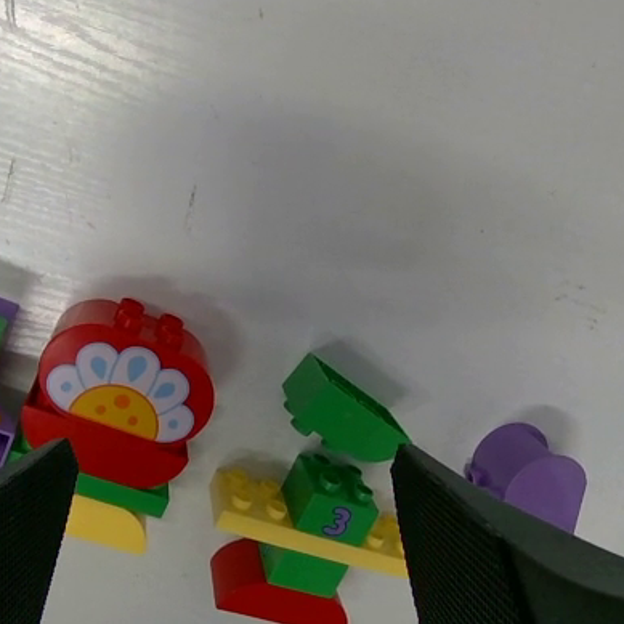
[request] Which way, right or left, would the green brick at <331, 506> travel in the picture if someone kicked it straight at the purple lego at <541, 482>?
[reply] right
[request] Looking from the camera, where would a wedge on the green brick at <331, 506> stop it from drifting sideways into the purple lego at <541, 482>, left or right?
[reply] right
